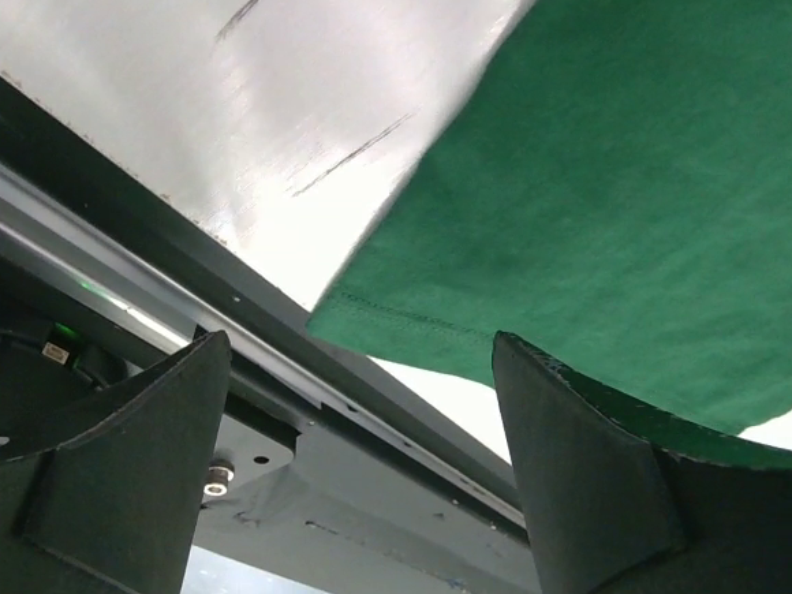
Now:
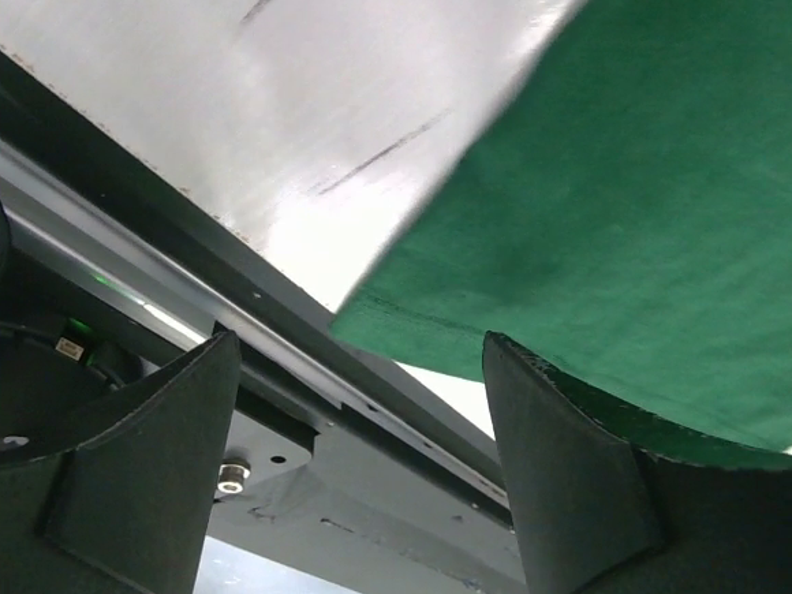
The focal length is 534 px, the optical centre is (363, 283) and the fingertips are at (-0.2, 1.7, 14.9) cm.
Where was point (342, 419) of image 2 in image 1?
[322, 419]
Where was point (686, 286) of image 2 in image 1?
[635, 274]
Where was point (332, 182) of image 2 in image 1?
[304, 184]
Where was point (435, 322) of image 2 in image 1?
[405, 316]
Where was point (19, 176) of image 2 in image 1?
[4, 188]
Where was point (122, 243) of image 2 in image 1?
[104, 250]
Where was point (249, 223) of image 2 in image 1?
[227, 226]
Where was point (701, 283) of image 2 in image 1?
[648, 271]
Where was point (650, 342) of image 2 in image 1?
[607, 329]
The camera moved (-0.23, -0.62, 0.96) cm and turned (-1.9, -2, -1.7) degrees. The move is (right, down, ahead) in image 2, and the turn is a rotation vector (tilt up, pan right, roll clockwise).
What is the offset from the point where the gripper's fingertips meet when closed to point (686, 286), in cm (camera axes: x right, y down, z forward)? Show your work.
In image 1: (635, 274)
Lens distortion: small
Without the rotation = (635, 274) rotated by (1.9, 2, 1.7) degrees = (660, 264)
Shift in x = 660 - 686 = -26 px
Pixels from centre = 660 - 363 = 297 px
Depth = (focal length × move right - pixels from centre × move ahead) / shift = (534 × (-0.23) - 297 × 0.96) / (-26) = (-122.82 - 285.12) / (-26) = -407.94 / (-26) = 15.7 cm
Right of the camera = (x - centre x) × depth / focal length = (686 - 363) × 15.7 / 534 = 9.5 cm
Down from the camera = (y - centre y) × depth / focal length = (286 - 283) × 15.7 / 534 = 0.1 cm
Offset = (right, down, depth) - fingertips = (9.5, 0.1, 15.7) - (-0.2, 1.7, 14.9) = (9.7, -1.6, 0.8) cm
Would the fingertips close on that exact spot? no
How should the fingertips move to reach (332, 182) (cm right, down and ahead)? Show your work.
In image 1: (304, 184)
Lens distortion: small
Without the rotation = (304, 184) rotated by (1.9, 2, 1.7) degrees = (326, 164)
Shift in y = 164 - 182 = -18 px
Pixels from centre = 164 - 283 = -119 px
Depth = (focal length × move down - pixels from centre × move ahead) / shift = (534 × (-0.62) - (-119) × 0.96) / (-18) = (-331.08 - (-114.24)) / (-18) = -216.84 / (-18) = 12.0 cm
Right of the camera = (x - centre x) × depth / focal length = (332 - 363) × 12.0 / 534 = -0.7 cm
Down from the camera = (y - centre y) × depth / focal length = (182 - 283) × 12.0 / 534 = -2.3 cm
Offset = (right, down, depth) - fingertips = (-0.7, -2.3, 12.0) - (-0.2, 1.7, 14.9) = (-0.5, -4.0, -2.9) cm
Would the fingertips close on that exact spot? no
